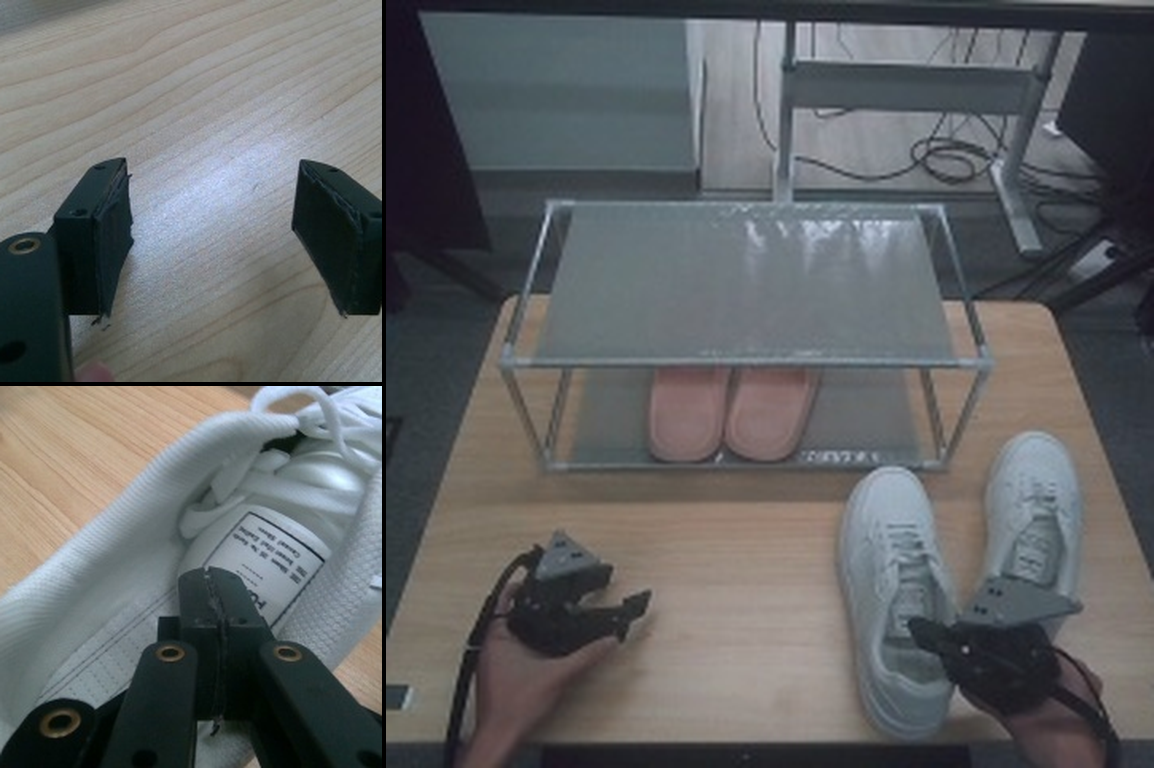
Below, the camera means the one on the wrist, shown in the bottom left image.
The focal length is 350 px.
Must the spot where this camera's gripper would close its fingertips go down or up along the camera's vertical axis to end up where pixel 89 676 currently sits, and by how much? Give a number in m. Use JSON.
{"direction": "down", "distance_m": 0.033}

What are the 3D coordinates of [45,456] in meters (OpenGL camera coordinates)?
(-0.101, 0.084, -0.235)

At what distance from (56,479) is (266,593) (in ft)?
0.569

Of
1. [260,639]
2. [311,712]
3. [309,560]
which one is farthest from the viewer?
[309,560]

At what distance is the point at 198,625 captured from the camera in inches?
3.16

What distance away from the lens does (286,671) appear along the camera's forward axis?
0.066 m

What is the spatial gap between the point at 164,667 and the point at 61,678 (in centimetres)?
8.7

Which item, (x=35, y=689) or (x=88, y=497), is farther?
(x=88, y=497)

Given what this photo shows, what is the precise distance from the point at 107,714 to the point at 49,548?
15.6 cm

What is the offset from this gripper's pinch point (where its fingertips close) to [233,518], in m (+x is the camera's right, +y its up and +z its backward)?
(0.012, 0.029, -0.021)

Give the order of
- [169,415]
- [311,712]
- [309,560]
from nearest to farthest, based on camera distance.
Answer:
[311,712] → [309,560] → [169,415]

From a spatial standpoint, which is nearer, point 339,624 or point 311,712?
point 311,712

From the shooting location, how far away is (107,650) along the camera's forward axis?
0.138 m

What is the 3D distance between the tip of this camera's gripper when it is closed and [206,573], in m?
0.011

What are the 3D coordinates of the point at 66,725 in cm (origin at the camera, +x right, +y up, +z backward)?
(-2.1, -2.5, -5.7)

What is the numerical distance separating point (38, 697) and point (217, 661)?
0.091 meters

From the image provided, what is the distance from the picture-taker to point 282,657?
0.070 m

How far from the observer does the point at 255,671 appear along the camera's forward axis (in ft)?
0.240

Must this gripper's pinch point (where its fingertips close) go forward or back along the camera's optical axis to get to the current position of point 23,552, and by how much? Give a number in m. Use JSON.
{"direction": "forward", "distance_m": 0.082}

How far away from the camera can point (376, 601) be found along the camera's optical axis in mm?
92

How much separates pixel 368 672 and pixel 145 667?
13.5 cm

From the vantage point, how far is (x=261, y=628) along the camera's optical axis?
8.1cm

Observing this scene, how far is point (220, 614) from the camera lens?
3.42 inches

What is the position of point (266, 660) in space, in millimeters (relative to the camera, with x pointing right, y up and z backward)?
(15, -17, -69)

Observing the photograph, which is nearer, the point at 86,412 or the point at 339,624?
the point at 339,624

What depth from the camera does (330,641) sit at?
0.090 m

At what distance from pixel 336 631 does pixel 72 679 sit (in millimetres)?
99
